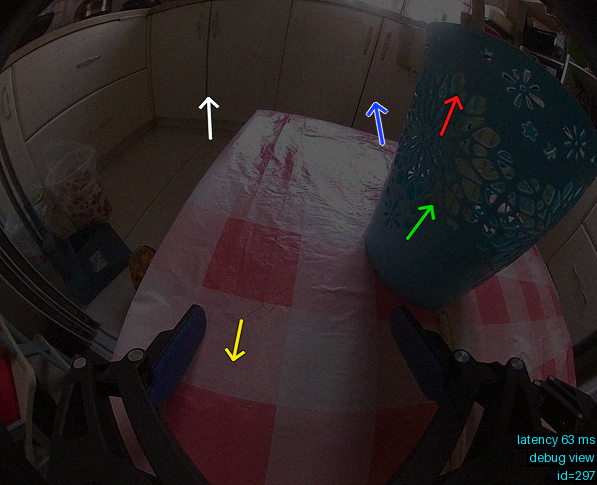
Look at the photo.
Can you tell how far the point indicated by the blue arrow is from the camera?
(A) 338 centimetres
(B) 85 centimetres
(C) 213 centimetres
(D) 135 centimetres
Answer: B
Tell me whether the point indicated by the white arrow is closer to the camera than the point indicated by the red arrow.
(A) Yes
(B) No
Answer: B
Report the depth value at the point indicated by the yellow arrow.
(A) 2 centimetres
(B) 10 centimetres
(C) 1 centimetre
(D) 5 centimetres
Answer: B
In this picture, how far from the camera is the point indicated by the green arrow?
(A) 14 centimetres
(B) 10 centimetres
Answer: B
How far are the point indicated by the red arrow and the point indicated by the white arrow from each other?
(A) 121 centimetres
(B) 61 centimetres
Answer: A
